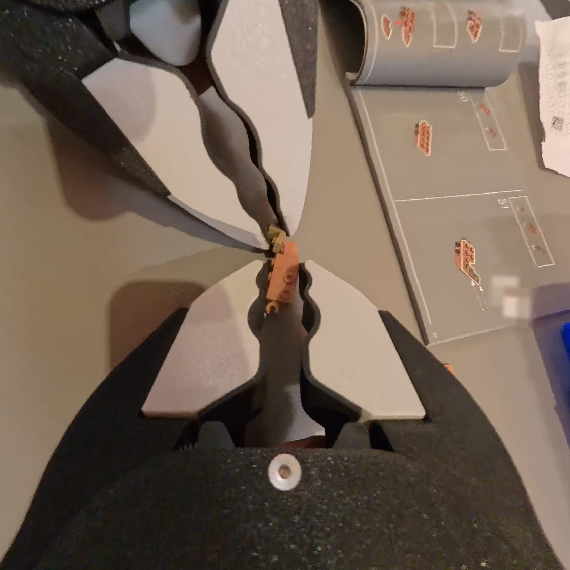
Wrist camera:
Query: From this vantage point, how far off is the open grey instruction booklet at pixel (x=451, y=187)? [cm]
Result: 19.4 centimetres
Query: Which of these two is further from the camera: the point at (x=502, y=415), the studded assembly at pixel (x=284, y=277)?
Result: the point at (x=502, y=415)
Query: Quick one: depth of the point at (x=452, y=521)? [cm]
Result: 4.4 centimetres
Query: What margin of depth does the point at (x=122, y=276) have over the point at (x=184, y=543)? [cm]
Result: 9.6 centimetres
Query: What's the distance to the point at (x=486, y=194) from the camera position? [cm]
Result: 20.0 centimetres
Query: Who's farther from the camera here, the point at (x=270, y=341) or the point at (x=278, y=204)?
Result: the point at (x=270, y=341)
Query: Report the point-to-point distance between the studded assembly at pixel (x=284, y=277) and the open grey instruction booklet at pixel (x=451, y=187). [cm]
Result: 14.7 centimetres
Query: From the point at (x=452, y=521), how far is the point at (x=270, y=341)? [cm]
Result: 10.7 centimetres
